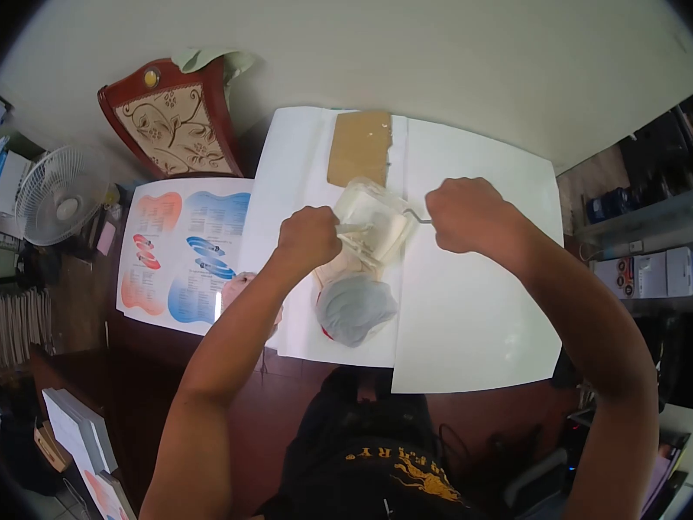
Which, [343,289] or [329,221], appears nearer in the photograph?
[329,221]

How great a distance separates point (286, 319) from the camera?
558 mm

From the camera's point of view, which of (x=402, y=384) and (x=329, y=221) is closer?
(x=329, y=221)

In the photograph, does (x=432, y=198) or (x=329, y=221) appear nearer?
(x=432, y=198)

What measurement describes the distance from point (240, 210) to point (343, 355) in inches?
22.04

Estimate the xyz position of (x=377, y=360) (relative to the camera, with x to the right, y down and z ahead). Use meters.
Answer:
(0.067, 0.217, 0.547)

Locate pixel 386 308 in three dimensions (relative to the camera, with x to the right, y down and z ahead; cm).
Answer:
(8.6, 10.4, 56.0)

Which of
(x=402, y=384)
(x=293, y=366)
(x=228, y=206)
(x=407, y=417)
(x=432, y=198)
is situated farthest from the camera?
(x=293, y=366)

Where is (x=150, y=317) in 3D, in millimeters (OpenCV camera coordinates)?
(-694, 200, 734)

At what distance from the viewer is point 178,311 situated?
738 millimetres

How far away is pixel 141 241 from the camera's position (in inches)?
30.47

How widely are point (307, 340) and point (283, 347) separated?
0.057 metres

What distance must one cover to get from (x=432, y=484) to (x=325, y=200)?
22.89 inches

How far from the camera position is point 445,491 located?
0.716 feet

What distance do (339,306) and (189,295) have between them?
53.2 centimetres

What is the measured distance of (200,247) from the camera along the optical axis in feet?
2.515

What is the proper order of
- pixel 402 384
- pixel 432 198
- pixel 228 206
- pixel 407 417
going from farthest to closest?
pixel 228 206 > pixel 402 384 > pixel 407 417 > pixel 432 198

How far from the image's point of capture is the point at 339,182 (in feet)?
1.995

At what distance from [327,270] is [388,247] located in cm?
13.8

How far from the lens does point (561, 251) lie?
0.596 feet

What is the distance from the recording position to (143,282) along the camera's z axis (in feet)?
2.456

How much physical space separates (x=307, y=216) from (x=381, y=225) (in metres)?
0.254

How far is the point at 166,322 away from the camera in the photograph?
2.415 feet
